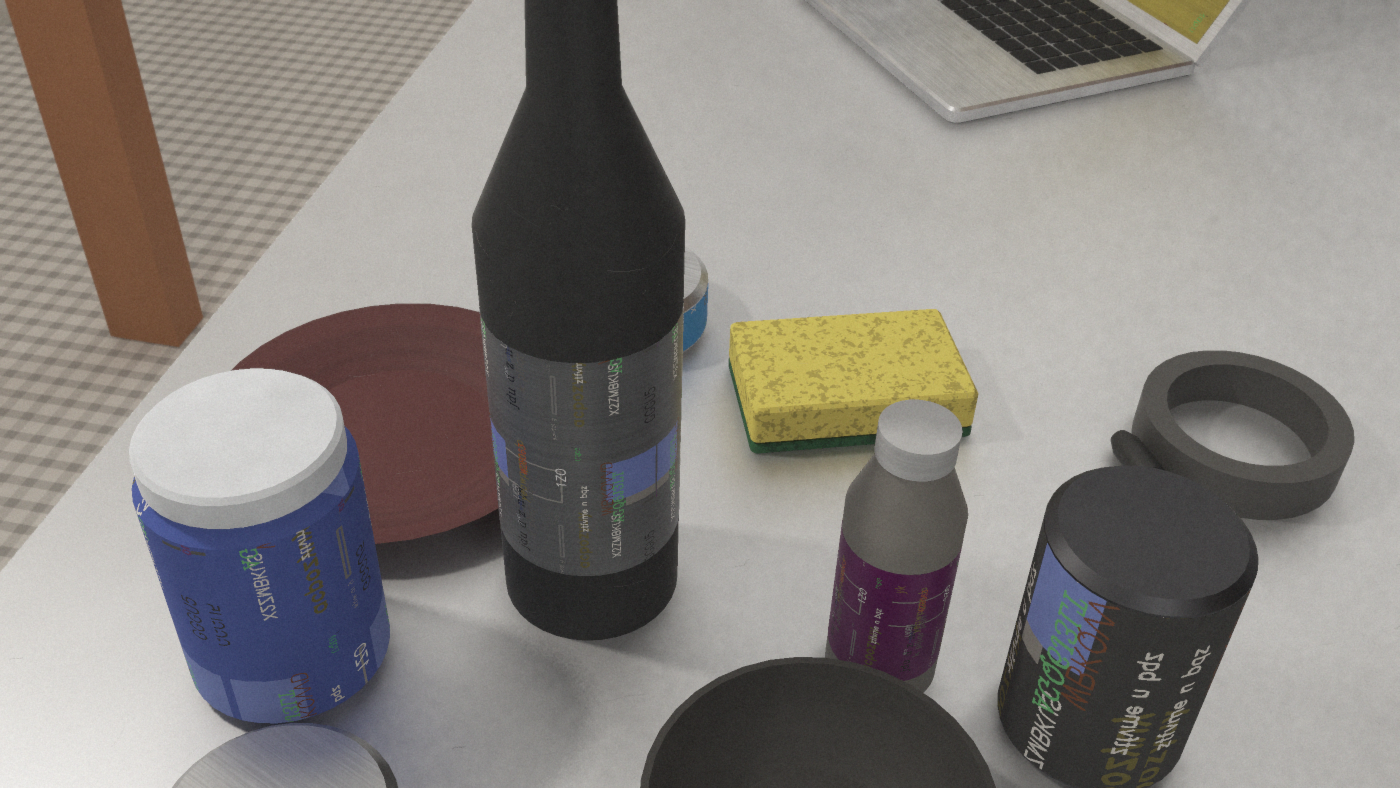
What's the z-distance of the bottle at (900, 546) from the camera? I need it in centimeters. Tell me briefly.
Approximately 49.6cm.
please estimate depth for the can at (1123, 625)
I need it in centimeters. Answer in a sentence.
It's 46.2cm away.
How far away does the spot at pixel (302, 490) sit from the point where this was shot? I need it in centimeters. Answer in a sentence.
I'd estimate 47.4cm.
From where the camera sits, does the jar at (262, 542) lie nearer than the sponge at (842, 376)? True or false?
True.
